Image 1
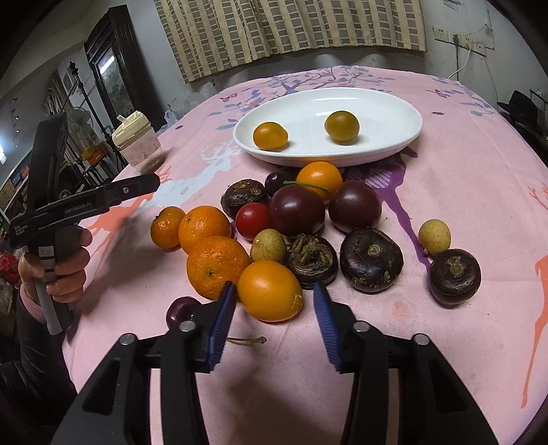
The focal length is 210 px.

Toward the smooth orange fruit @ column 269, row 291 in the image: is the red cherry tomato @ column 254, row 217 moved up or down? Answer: down
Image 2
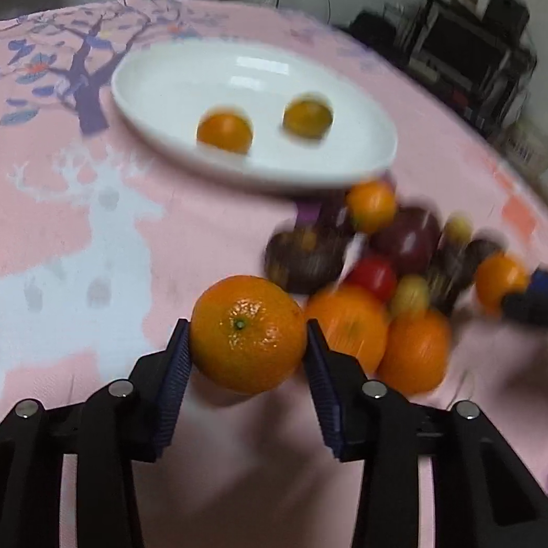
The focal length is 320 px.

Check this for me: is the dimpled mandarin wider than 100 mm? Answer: no
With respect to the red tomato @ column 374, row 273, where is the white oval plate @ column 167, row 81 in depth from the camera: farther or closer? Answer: farther
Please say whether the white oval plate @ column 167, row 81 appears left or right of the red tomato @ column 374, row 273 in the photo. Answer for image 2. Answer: left
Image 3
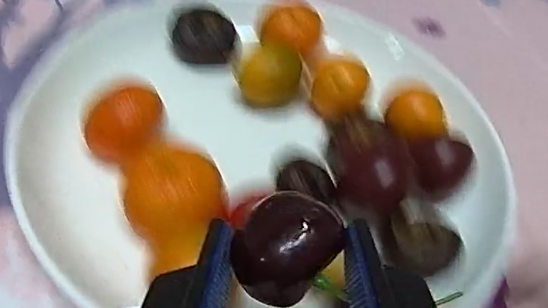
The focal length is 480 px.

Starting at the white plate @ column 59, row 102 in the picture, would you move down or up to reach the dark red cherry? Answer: down
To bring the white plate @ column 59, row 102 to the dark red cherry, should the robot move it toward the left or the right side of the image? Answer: right
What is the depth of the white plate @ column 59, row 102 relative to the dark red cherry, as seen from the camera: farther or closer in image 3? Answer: farther
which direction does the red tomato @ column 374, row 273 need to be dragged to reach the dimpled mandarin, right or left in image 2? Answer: left
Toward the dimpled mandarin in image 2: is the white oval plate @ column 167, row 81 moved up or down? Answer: down
